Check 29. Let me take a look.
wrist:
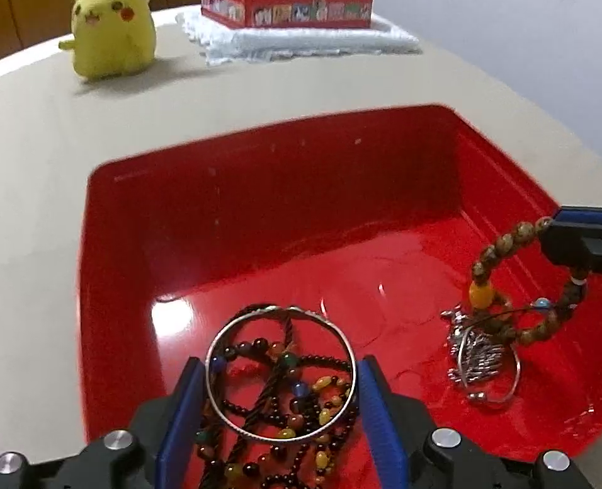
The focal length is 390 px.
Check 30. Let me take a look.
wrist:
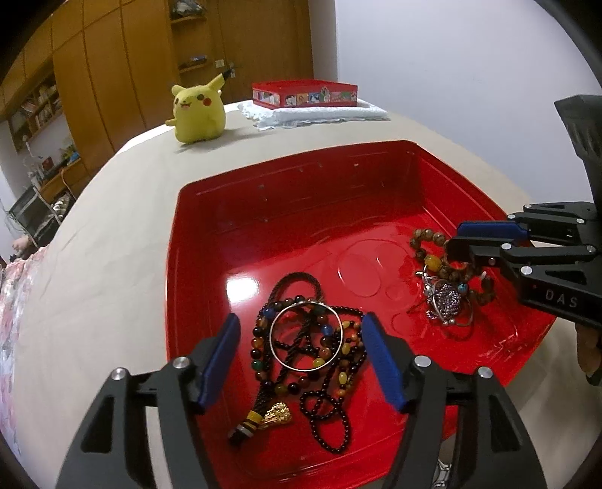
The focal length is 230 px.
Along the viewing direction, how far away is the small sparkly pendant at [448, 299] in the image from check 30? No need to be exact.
157mm.
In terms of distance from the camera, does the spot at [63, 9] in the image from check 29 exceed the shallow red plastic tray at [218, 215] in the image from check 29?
Yes.
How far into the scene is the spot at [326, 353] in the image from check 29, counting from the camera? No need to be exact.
201mm.
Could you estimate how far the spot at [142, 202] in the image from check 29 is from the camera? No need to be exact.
226mm.
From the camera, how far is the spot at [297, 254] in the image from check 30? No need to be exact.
209mm.
